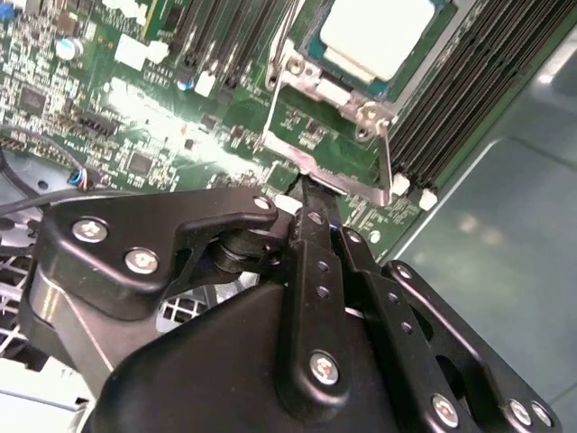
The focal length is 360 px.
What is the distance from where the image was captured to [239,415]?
5.5 centimetres

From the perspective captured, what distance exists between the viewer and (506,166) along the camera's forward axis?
18.3 centimetres

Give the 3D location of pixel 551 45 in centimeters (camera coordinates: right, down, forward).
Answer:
(13.5, -8.6, 18.0)

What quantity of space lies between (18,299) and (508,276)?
24.6cm

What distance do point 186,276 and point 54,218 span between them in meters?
0.037

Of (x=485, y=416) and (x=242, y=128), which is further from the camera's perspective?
(x=242, y=128)

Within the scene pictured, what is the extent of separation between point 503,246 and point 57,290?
0.176 metres

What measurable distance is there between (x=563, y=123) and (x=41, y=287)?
0.682 ft

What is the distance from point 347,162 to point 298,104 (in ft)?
0.144

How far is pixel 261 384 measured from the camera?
6.1 centimetres

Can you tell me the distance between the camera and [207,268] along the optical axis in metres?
0.106

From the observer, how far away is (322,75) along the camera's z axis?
177 mm

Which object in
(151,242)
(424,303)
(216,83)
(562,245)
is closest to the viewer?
(151,242)

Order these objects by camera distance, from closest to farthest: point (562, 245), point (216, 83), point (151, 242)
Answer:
point (151, 242) < point (562, 245) < point (216, 83)

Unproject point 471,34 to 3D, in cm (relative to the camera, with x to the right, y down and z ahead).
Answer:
(9.1, -8.9, 17.5)

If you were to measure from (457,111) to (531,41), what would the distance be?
0.046 m

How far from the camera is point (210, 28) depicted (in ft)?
0.540

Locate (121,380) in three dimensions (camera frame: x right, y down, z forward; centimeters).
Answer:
(-2.4, 2.4, 5.2)

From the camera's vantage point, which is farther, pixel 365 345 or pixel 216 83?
pixel 216 83

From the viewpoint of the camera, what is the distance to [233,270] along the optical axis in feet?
0.360

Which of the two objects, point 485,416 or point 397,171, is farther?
point 397,171

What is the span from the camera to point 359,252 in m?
0.120

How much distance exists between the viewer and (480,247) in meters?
0.177
